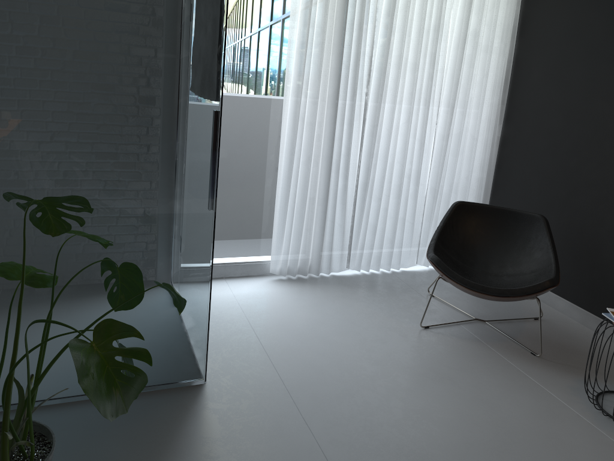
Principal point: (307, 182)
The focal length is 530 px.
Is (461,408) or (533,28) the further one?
(533,28)

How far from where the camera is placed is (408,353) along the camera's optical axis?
292 cm

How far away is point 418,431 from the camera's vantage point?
229 cm

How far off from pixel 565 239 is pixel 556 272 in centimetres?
61

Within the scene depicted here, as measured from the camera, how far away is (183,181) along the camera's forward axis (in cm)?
223

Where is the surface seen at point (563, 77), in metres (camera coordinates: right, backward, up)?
(1.77, -3.65, 0.73)

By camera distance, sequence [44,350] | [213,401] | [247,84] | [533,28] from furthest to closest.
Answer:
1. [533,28]
2. [247,84]
3. [213,401]
4. [44,350]

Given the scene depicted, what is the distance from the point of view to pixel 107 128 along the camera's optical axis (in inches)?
81.6

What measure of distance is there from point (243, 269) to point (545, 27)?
9.08 ft

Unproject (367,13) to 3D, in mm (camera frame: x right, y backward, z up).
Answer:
(407, -3543, 1134)

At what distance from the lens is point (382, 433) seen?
225 cm

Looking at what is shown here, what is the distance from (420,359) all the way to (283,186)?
4.71ft

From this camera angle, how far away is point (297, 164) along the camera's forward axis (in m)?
3.63

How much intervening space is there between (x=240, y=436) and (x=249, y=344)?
0.73 m

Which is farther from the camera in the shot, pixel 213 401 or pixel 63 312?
pixel 213 401

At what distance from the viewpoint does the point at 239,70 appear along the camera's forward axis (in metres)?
3.47

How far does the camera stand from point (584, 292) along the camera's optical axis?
11.4 ft

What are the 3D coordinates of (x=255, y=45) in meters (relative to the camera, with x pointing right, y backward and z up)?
(-0.34, -3.47, 0.90)

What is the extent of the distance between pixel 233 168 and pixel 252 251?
2.05 feet

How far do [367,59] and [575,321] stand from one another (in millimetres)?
2253

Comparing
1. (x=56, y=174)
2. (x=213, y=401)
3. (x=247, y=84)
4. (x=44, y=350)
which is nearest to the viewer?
(x=44, y=350)

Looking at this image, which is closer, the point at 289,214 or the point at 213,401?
the point at 213,401

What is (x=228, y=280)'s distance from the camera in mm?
3670
